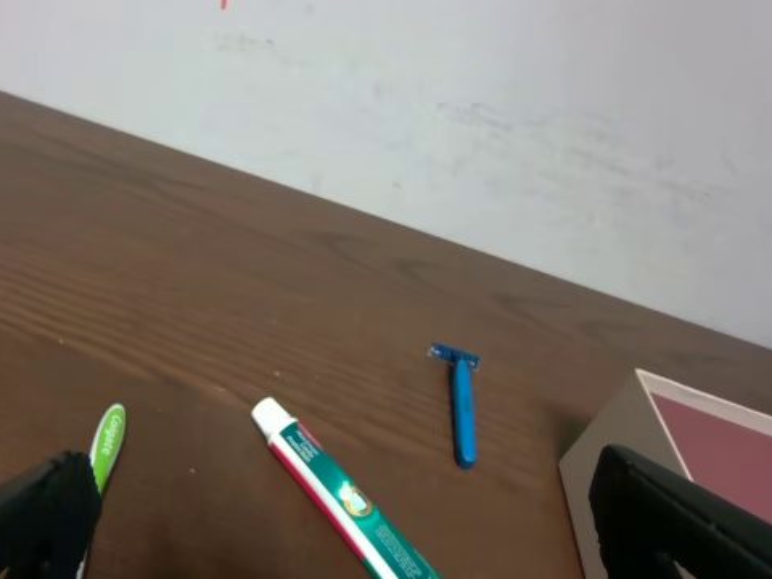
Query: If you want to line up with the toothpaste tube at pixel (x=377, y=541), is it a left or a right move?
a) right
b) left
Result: a)
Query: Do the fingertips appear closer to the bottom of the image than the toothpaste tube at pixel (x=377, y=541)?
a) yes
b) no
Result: b)
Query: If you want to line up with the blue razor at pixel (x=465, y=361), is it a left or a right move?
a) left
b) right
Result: b)
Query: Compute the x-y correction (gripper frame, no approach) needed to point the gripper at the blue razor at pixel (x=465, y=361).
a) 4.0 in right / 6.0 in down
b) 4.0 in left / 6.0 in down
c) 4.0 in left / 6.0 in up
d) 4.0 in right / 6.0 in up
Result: a)
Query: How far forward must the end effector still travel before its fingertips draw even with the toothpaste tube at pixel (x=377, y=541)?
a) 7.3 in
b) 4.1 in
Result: b)
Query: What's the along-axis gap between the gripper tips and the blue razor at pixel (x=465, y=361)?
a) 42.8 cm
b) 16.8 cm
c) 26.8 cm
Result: c)
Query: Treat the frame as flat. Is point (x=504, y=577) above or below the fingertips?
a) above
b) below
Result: b)
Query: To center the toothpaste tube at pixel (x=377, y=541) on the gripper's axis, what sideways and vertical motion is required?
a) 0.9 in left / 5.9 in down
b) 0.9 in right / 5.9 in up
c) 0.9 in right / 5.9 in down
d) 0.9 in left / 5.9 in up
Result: c)
